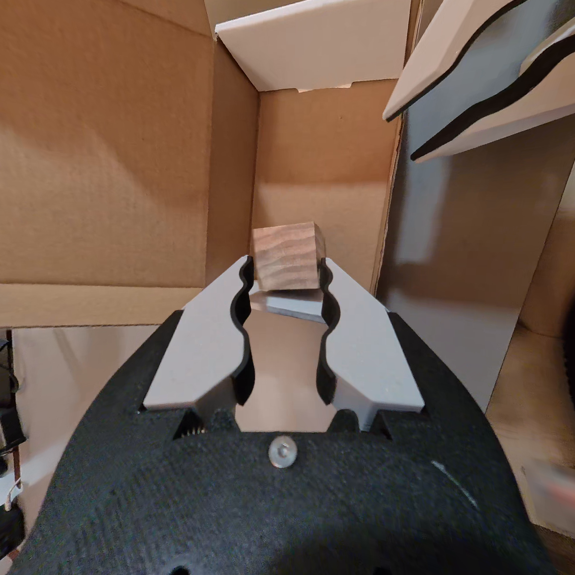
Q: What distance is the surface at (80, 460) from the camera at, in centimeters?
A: About 5.2 cm.
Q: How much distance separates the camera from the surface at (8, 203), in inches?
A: 4.6 in.
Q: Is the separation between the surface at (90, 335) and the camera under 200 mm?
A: No
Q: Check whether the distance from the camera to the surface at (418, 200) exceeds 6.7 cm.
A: Yes
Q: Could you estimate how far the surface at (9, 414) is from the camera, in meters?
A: Around 0.386 m.
